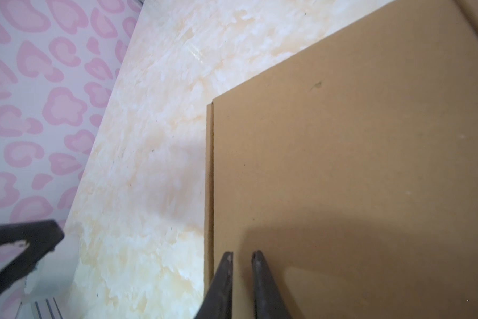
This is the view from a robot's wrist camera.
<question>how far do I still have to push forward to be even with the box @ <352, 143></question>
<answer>Estimated 21 millimetres.</answer>
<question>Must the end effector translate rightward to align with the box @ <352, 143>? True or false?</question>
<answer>true</answer>
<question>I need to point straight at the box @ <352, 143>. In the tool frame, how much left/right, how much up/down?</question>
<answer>Go 56 millimetres to the right and 54 millimetres up.</answer>
